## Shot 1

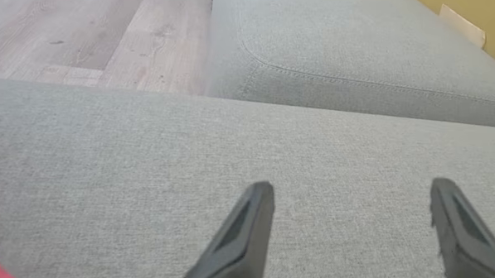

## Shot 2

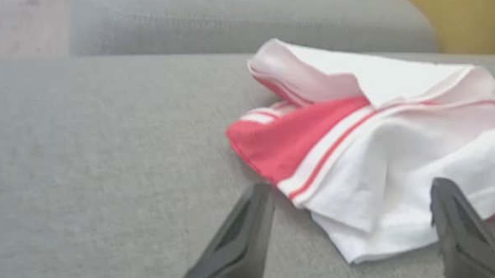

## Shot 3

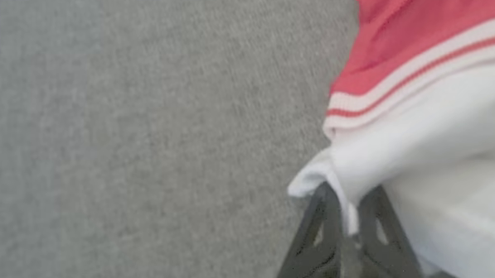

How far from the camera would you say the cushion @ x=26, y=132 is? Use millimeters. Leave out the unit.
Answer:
149
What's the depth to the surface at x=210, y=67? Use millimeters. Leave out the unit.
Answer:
142
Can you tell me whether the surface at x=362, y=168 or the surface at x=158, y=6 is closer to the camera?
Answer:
surface at x=362, y=168
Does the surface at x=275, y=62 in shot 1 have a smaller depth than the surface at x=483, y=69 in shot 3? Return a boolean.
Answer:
False
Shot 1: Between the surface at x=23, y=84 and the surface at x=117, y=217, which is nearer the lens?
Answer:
surface at x=117, y=217
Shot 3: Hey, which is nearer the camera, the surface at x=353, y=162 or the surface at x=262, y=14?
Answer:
surface at x=353, y=162
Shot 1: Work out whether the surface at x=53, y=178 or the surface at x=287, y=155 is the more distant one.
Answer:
surface at x=287, y=155
